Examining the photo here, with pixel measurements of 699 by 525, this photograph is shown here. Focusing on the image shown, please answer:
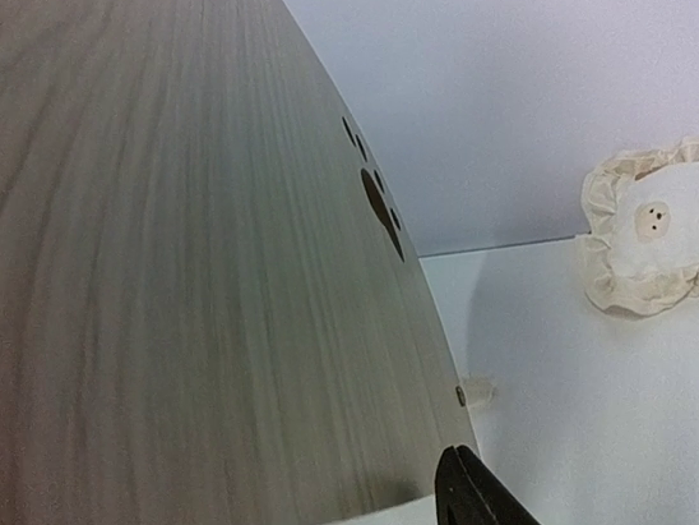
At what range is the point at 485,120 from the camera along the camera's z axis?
0.425 m

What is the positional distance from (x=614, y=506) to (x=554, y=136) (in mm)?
342

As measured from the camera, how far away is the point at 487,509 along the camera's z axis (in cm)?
6.9

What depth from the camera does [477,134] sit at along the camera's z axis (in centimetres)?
43.7

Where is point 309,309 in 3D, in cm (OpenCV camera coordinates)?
(-0.9, 1.0, 9.6)

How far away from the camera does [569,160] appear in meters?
0.407

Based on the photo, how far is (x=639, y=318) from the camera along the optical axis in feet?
0.963

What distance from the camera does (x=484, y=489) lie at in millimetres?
74

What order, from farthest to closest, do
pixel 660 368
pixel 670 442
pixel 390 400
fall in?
pixel 660 368 → pixel 670 442 → pixel 390 400

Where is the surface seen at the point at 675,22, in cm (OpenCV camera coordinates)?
(29.3, -20.8, 27.4)

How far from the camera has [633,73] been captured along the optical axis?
32.3 centimetres

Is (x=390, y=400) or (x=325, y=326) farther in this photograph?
(x=390, y=400)

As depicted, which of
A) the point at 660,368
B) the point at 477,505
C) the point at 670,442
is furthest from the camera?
the point at 660,368

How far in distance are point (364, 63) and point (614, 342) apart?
0.368 meters

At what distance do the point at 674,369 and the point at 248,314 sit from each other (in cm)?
30.2

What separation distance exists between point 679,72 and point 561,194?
0.604 ft

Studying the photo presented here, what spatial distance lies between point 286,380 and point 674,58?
1.411ft

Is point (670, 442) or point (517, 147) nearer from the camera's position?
point (670, 442)

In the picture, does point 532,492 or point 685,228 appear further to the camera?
point 685,228

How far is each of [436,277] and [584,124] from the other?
23.2 centimetres

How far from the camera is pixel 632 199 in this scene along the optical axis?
331 mm

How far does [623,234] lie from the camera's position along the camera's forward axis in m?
0.321

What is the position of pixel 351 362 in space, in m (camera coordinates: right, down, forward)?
(0.001, 0.024, 0.106)
